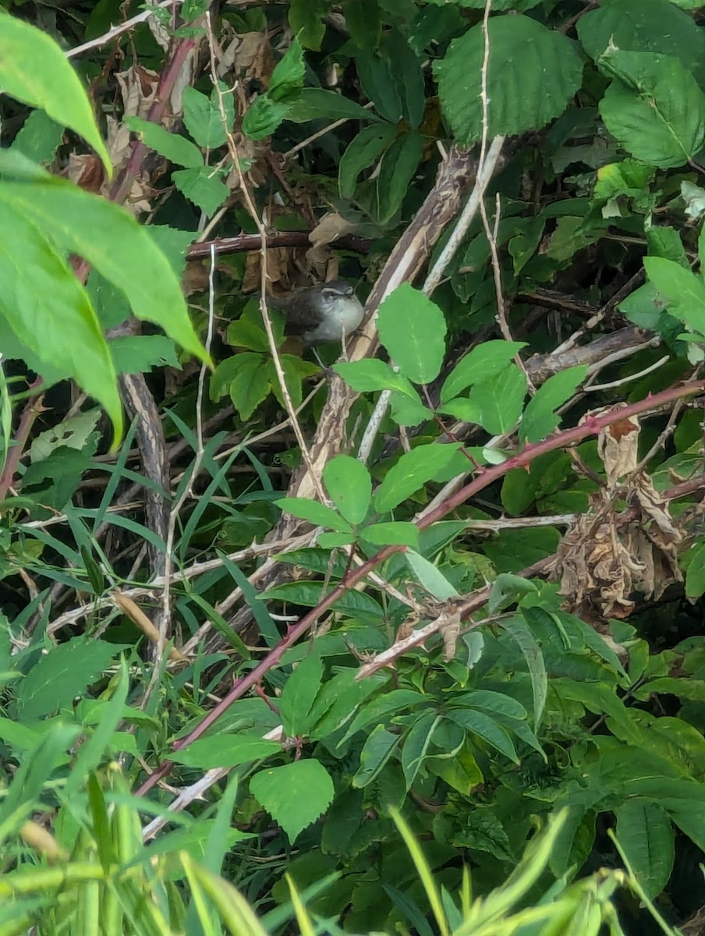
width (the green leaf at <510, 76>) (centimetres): 10.5
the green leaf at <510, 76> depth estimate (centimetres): 114.4
